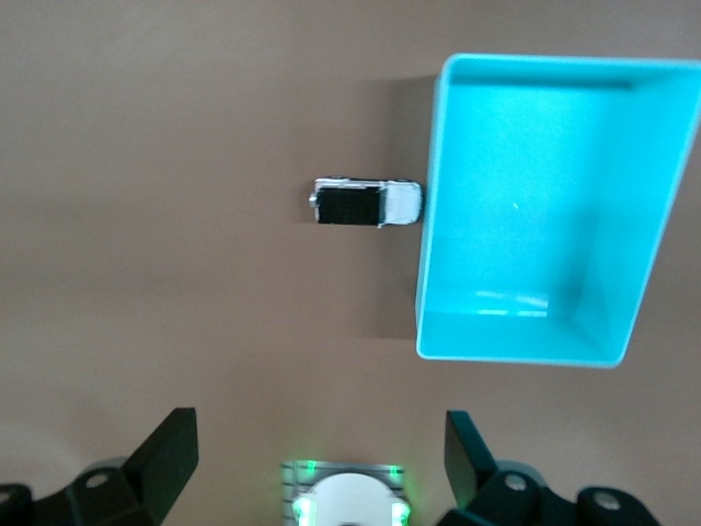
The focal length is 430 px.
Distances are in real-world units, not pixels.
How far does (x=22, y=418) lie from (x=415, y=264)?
0.65 m

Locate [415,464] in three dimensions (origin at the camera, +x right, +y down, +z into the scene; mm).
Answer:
(96, 307, 650)

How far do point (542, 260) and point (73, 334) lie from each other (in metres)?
0.65

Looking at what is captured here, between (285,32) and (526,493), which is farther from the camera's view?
(285,32)

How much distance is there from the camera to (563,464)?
0.63 metres

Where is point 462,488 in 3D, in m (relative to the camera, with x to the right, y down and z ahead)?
(0.032, 0.066, 0.125)

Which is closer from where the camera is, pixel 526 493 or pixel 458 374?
pixel 526 493

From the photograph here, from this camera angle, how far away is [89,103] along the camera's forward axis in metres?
0.49

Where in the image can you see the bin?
(427,264)

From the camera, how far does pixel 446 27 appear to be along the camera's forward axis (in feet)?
1.48

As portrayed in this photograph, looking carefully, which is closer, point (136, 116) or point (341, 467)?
point (136, 116)

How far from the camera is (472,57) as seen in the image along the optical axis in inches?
14.53

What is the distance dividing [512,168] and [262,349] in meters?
0.40

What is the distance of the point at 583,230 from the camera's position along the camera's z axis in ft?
1.71

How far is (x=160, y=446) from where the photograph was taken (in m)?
0.12

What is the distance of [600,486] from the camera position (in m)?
0.64

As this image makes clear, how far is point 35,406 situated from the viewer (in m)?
0.65

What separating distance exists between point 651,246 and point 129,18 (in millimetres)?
607
